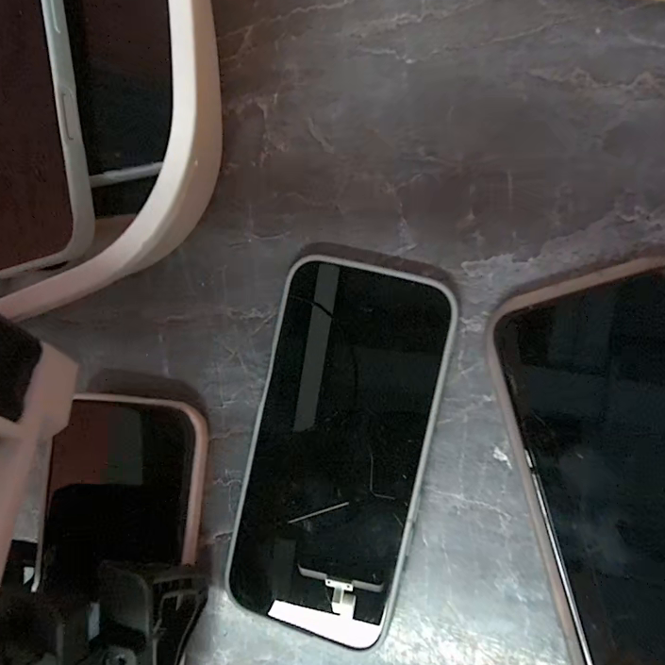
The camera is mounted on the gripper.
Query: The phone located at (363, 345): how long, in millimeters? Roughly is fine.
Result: About 152 mm
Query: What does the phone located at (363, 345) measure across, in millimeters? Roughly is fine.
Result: About 75 mm
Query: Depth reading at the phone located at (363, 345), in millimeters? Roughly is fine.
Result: About 271 mm
